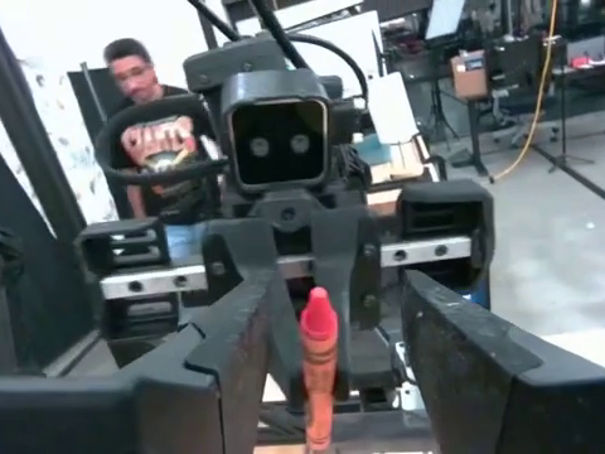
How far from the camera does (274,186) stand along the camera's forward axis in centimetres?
19.2

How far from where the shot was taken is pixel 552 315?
1.917 m

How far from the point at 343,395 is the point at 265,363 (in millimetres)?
41

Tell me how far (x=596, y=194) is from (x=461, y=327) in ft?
11.494

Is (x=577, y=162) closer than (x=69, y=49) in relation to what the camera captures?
No

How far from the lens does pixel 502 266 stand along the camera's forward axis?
2387 millimetres

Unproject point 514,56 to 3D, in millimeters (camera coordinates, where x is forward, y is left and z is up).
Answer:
(3261, -1722, 1385)

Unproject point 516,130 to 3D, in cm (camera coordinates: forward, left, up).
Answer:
(413.5, -218.8, 98.8)

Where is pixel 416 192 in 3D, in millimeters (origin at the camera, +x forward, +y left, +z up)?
(182, -51, 16)

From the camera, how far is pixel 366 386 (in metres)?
0.574

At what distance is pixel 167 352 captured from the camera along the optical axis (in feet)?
0.210

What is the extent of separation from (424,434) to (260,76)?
1.872ft

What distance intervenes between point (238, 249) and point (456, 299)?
0.093 metres

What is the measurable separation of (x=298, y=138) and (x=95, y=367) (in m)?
2.783

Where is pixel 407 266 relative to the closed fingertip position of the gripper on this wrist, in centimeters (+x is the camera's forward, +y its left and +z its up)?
(9.0, -4.0, -0.2)

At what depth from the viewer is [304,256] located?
0.182 meters

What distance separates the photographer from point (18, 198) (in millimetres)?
2393

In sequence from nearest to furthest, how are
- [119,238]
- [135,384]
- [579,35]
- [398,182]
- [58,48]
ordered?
1. [135,384]
2. [119,238]
3. [398,182]
4. [58,48]
5. [579,35]

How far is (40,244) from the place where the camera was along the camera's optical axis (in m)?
2.498

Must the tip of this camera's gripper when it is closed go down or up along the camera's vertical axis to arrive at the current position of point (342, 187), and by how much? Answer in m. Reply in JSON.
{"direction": "up", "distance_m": 0.037}

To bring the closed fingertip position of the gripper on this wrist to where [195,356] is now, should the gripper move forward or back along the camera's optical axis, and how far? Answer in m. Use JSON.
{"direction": "back", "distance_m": 0.046}

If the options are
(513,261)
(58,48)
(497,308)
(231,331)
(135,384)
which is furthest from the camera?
(58,48)

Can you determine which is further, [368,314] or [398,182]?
[398,182]

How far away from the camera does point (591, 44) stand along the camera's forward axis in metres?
3.385

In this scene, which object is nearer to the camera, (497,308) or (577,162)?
(497,308)

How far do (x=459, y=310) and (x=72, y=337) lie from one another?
302.4cm

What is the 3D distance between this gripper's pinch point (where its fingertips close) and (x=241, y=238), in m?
0.065
